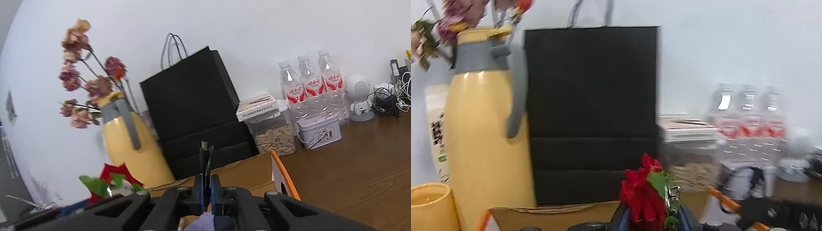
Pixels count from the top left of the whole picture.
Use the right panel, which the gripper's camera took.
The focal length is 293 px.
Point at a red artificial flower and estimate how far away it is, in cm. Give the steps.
Location: (647, 202)
Edges: (629, 209), (667, 208)
Apparent span = √((667 − 629)² + (209 − 208)²) = 38 px
True span ≈ 1.7 cm
Distance = focal length × true span / apparent span = 293 × 1.7 / 38 = 13.1 cm
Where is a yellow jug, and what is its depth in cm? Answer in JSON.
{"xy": [488, 133], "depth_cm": 34.9}
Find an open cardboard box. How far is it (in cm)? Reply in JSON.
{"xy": [547, 214], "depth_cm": 36.1}
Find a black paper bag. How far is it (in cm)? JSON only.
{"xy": [591, 112], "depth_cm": 51.0}
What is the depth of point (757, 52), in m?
0.641
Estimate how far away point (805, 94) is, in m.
0.684
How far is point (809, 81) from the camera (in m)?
0.677
